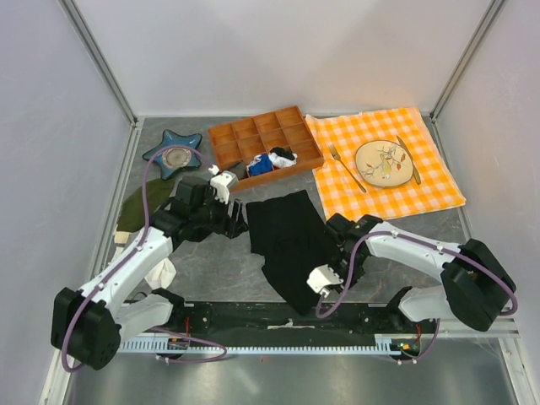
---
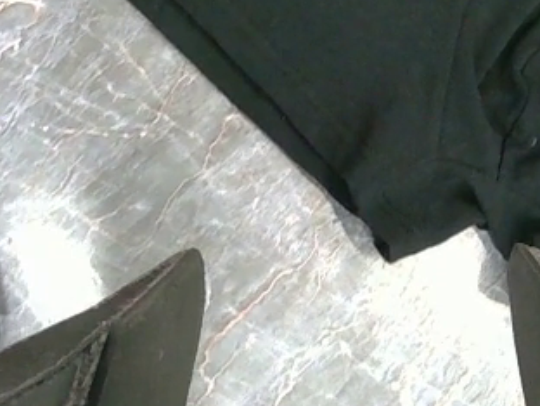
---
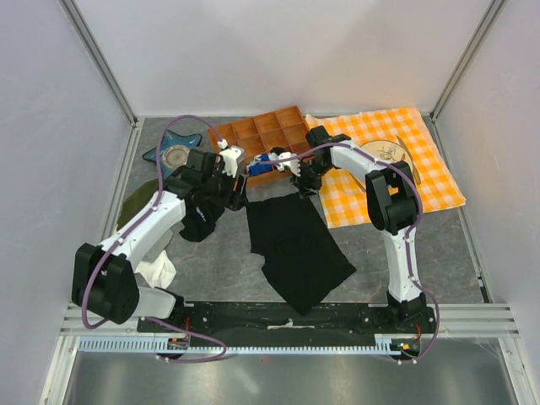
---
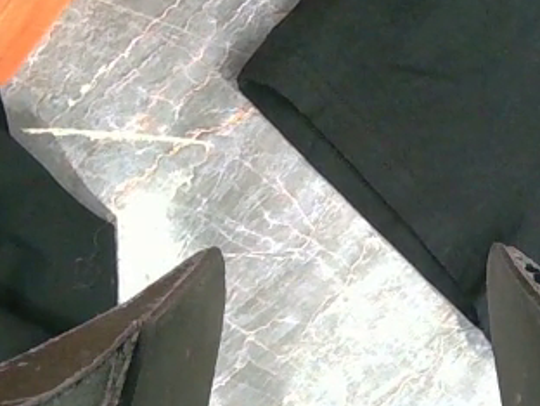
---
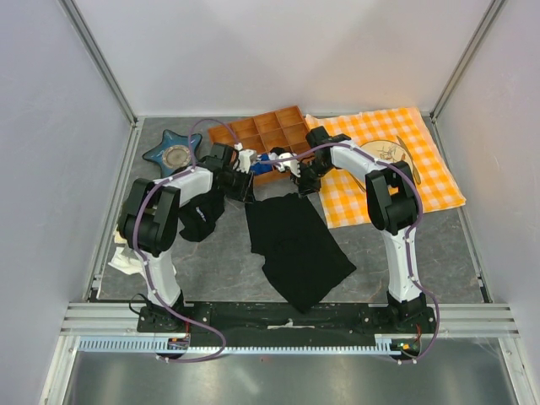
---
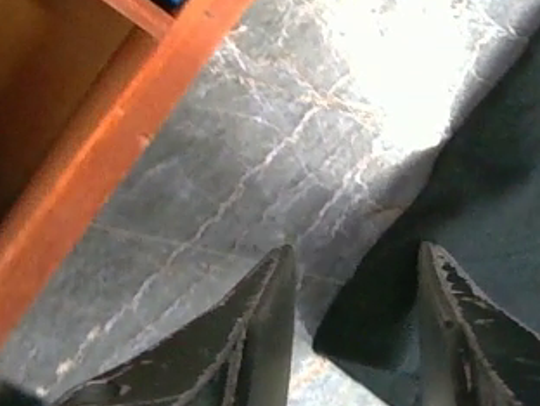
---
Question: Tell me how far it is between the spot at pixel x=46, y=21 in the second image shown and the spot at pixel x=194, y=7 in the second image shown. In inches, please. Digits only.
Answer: 2.0

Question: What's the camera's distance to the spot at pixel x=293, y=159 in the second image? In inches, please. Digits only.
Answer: 10.3

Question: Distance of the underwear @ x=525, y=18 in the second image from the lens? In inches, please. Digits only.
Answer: 10.6

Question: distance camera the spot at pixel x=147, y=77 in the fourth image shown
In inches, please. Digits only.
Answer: 10.3

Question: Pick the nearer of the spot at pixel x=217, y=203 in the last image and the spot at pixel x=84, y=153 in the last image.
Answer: spot at pixel x=84, y=153 in the last image

